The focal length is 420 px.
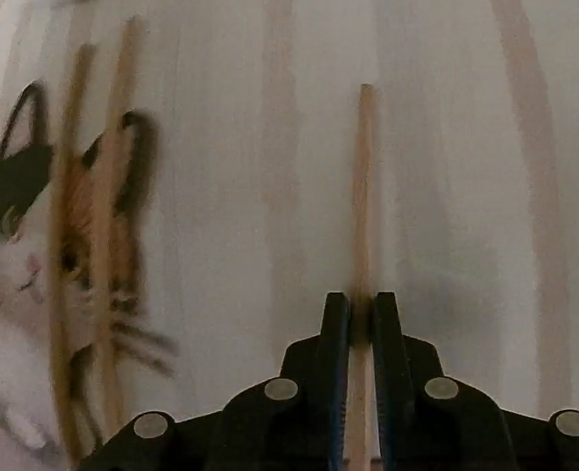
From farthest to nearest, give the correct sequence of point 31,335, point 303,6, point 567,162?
point 31,335
point 303,6
point 567,162

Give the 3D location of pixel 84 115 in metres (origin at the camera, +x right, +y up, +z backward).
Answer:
(-0.090, 0.048, -0.162)

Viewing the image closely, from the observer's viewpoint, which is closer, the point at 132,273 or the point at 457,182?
the point at 457,182

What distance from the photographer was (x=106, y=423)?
0.16 meters

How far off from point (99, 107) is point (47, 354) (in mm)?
111

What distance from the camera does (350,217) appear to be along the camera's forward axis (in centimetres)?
13.7

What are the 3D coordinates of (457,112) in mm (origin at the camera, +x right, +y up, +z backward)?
(56, 41, -130)

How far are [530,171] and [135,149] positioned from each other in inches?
5.72

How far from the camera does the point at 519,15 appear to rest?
124mm

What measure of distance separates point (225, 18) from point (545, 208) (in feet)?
0.45

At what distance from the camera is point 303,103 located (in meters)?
0.14

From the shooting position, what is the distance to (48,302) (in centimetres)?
16.6

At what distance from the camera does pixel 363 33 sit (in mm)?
137

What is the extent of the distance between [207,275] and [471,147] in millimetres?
101

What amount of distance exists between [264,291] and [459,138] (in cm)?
8.4

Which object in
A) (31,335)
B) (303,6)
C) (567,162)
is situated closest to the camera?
(567,162)

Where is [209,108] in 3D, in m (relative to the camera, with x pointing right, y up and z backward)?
(-0.030, 0.046, -0.149)

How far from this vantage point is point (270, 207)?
14.4 cm

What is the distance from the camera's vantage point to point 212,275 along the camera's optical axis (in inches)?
5.83

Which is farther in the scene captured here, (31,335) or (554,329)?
(31,335)

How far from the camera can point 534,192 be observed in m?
0.12
